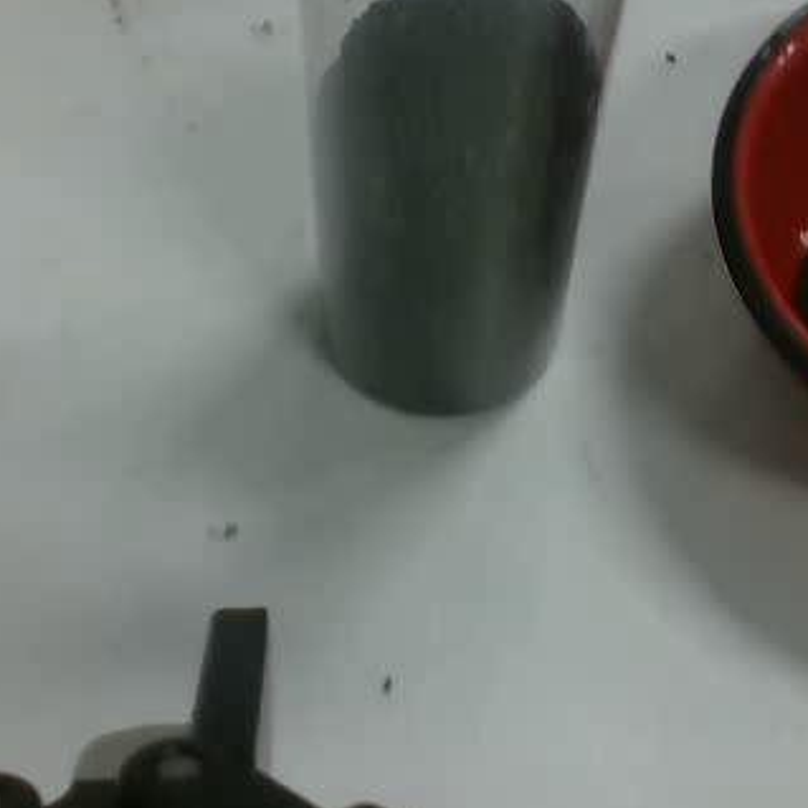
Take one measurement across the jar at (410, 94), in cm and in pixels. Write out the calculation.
Physical size ≈ 5.8 cm
Edge pixels: (307, 94), (601, 94)
Size in the image = 601 - 307 = 294 px
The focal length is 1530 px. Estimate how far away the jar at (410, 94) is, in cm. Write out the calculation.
Depth = focal length × physical size / size in the image = 1530 × 5.8 / 294 = 30.2 cm
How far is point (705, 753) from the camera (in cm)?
35.0
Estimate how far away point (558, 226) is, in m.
0.339
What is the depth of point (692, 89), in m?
0.445
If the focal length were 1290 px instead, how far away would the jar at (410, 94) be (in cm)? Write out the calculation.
Depth = focal length × physical size / size in the image = 1290 × 5.8 / 294 = 25.4 cm
